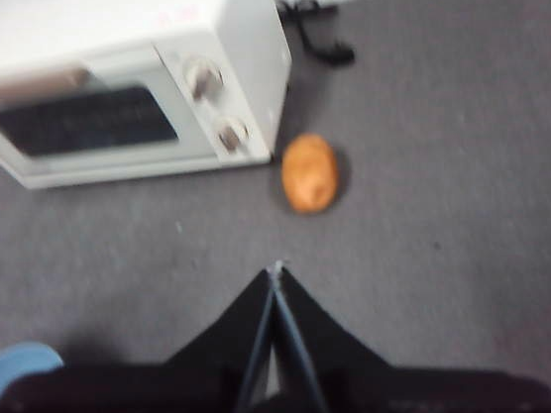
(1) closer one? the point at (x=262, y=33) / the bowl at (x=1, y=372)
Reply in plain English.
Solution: Of the point at (x=262, y=33) and the bowl at (x=1, y=372), the shallower in depth is the bowl at (x=1, y=372).
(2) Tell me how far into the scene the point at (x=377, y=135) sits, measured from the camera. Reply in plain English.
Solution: The point at (x=377, y=135) is at a depth of 534 millimetres.
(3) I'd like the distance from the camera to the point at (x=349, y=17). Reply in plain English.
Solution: The camera sees the point at (x=349, y=17) at a depth of 714 millimetres.
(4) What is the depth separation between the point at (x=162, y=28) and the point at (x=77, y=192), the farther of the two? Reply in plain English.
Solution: Compared with the point at (x=162, y=28), the point at (x=77, y=192) is farther from the lens by 222 millimetres.
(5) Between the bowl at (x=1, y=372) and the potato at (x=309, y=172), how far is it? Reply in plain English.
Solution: Measured in 3D, the distance from the potato at (x=309, y=172) to the bowl at (x=1, y=372) is 344 millimetres.
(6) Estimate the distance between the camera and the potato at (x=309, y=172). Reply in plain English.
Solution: In this image, the depth of the potato at (x=309, y=172) is roughly 449 millimetres.
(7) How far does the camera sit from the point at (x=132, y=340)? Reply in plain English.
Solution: The estimated depth of the point at (x=132, y=340) from the camera is 453 millimetres.
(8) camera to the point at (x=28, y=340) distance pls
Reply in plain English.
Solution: The depth of the point at (x=28, y=340) is 489 millimetres.
